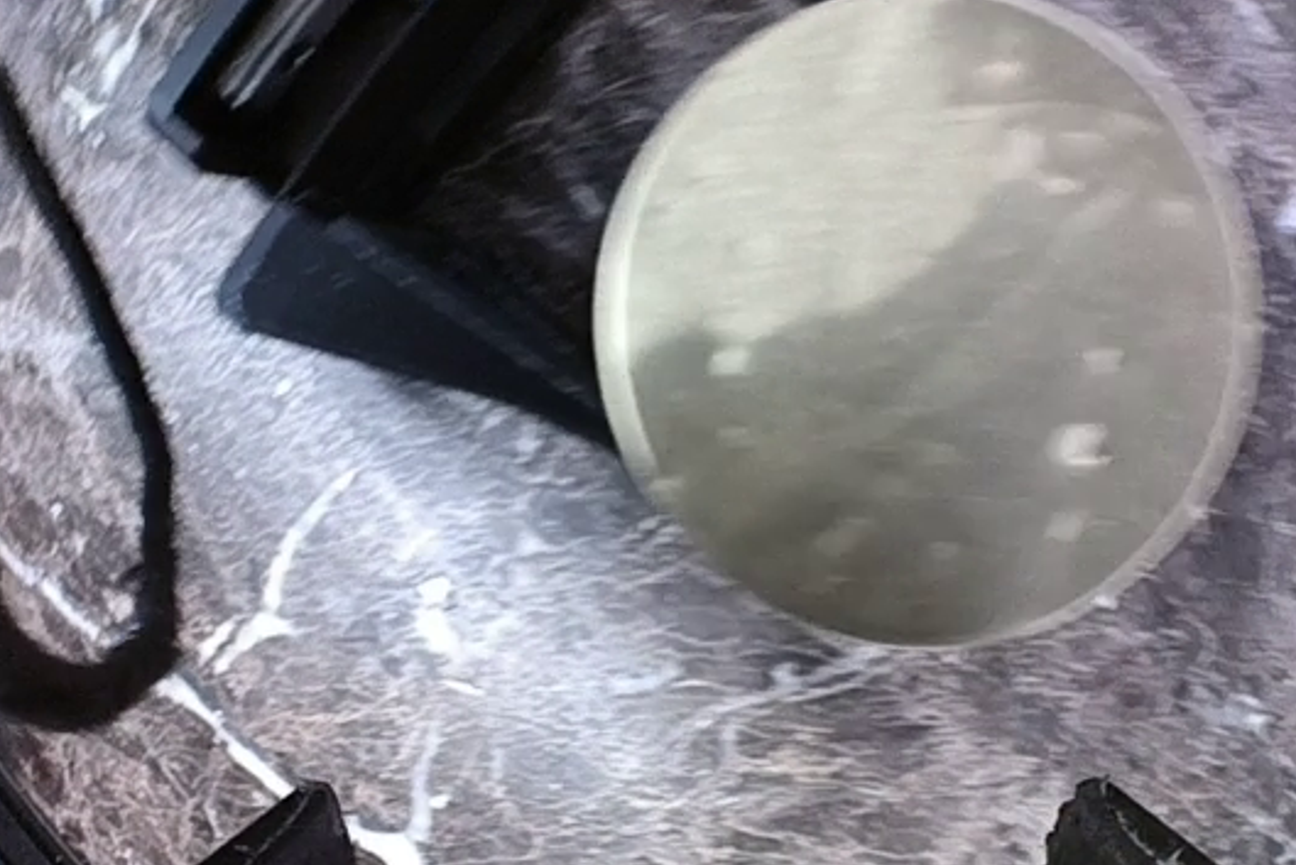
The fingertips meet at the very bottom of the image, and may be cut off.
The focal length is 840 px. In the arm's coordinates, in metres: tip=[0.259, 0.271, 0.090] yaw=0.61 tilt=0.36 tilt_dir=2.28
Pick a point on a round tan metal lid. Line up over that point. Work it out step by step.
Round tan metal lid: pixel (932, 292)
Spot straight below the gripper: (716, 630)
Error right in the picture: about 0.026 m
Error up in the picture: about 0.066 m
Picture right, in the arm's axes = (cos(yaw), sin(yaw)) = (cos(0.61), sin(0.61)) = (0.820, 0.573)
Picture up, in the arm's axes = (-sin(yaw), cos(yaw)) = (-0.573, 0.820)
Move = error right * picture right + error up * picture up = 0.026 * (0.820, 0.573) + 0.066 * (-0.573, 0.820) = (-0.016, 0.069) m
Target = tip + move = (0.259, 0.271) + (-0.016, 0.069) = (0.243, 0.340) m
Length of the move = sqrt((-0.016)^2 + 0.069^2) = 0.071 m
Already lined up (within 0.02 m)? 0.071 >= 0.02, so no
